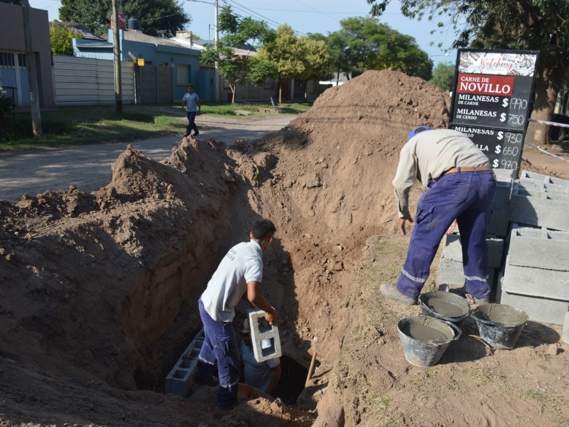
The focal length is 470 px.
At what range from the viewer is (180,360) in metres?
5.35

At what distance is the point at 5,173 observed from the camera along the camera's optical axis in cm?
945

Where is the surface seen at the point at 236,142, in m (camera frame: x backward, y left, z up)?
(-9.34, 0.94, 1.40)

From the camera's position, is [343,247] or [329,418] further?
[343,247]

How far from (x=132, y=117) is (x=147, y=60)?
8925 mm

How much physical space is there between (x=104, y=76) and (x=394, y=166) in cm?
1810

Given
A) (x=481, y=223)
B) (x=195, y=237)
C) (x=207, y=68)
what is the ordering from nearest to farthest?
(x=481, y=223), (x=195, y=237), (x=207, y=68)

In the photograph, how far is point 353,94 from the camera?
33.8ft

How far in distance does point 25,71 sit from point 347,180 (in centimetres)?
1523

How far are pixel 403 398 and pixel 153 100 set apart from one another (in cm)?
2475

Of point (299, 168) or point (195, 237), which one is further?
point (299, 168)

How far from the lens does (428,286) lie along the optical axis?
528 cm

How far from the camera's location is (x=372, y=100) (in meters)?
10.1

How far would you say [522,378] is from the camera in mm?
3699

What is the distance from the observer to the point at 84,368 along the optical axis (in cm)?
444

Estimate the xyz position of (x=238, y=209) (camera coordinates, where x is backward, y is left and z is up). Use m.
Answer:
(-8.19, 0.80, 0.07)

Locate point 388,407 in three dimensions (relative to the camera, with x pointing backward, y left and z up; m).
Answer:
(-3.46, -0.77, -1.43)

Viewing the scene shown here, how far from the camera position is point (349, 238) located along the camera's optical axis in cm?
791

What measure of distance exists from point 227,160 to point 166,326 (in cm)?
361

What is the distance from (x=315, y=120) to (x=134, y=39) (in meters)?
24.4

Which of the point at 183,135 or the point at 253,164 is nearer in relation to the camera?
the point at 253,164

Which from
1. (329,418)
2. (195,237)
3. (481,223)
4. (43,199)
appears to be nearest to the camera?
(329,418)

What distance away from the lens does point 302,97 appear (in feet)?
137
